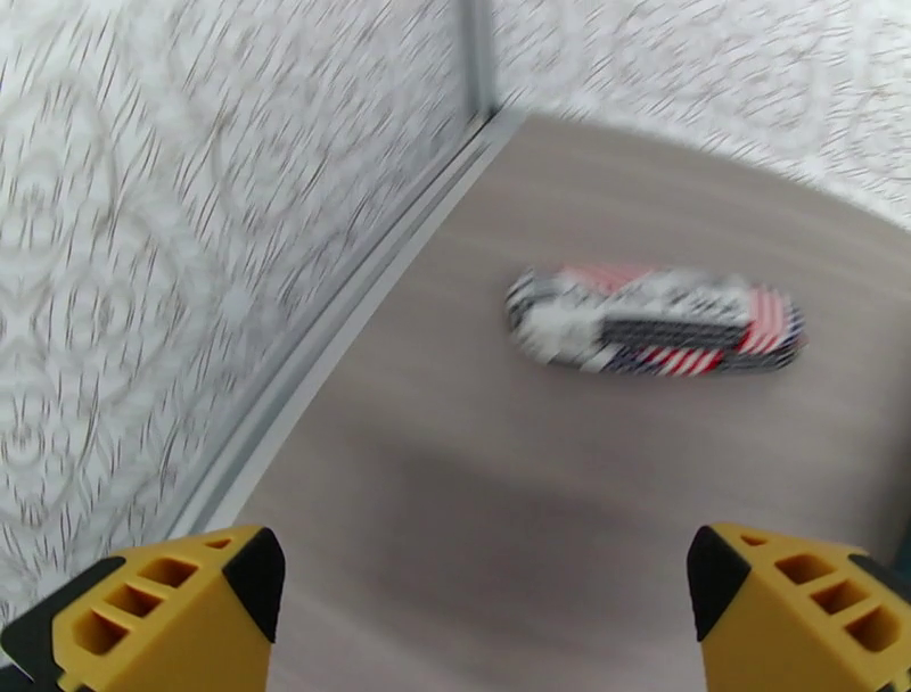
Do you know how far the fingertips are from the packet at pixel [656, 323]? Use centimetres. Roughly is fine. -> 15 cm
